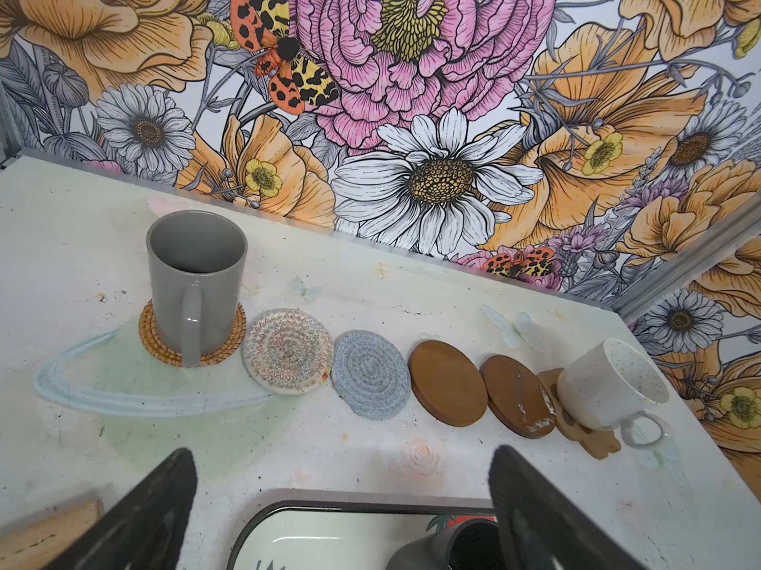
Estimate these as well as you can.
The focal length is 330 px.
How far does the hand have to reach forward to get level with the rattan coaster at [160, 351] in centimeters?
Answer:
20.6
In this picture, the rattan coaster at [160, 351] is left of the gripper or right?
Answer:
left
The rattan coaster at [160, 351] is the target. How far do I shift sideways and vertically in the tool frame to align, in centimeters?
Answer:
18.2 left, 11.9 down
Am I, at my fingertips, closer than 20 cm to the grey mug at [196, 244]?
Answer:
No.
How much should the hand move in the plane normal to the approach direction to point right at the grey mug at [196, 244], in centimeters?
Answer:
14.2 left, 2.6 down
